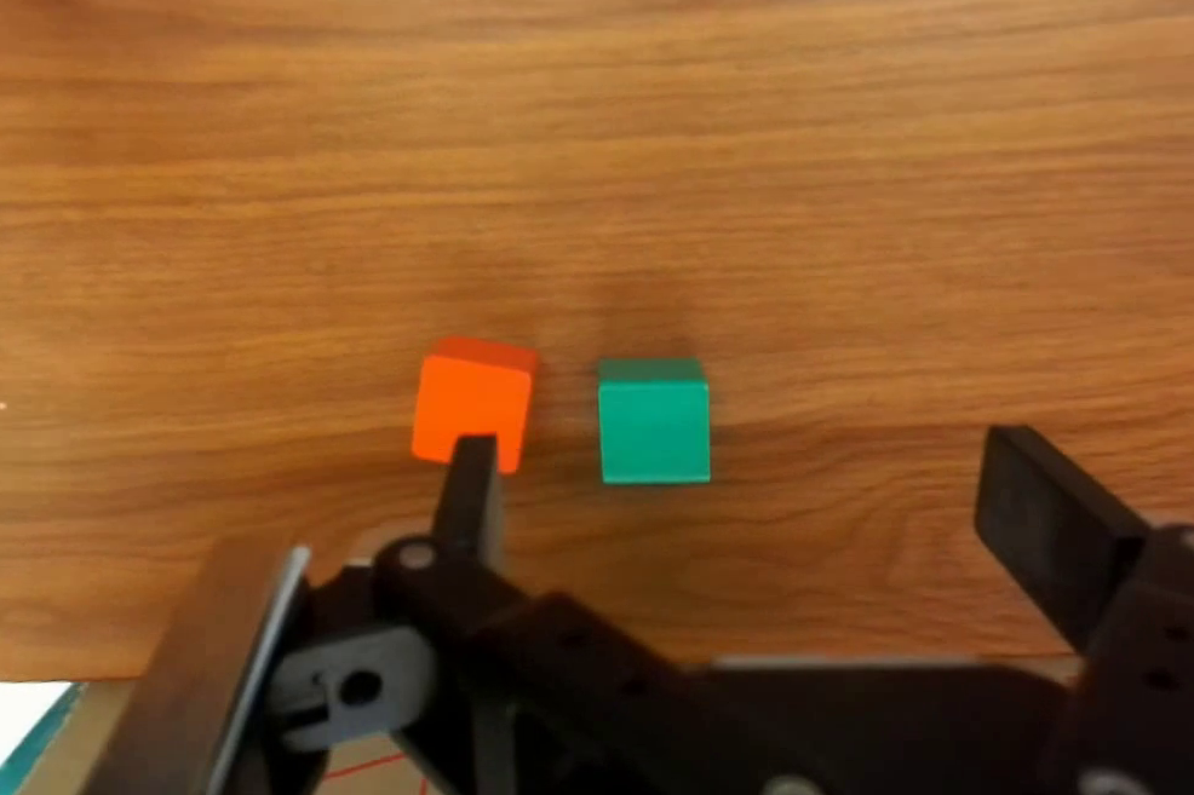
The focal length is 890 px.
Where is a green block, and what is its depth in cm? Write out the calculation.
Position in the image: (655, 397)
Opposite edges: (653, 360), (655, 483)
Apparent size = sqrt((655 - 653)^2 + (483 - 360)^2) = 123 px
Actual size: about 3.6 cm
Distance from the camera = focal length * actual size / apparent size = 890 * 3.6 / 123 = 26.0 cm
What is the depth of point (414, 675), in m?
0.115
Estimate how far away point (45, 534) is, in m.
0.294
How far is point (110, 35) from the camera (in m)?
0.254
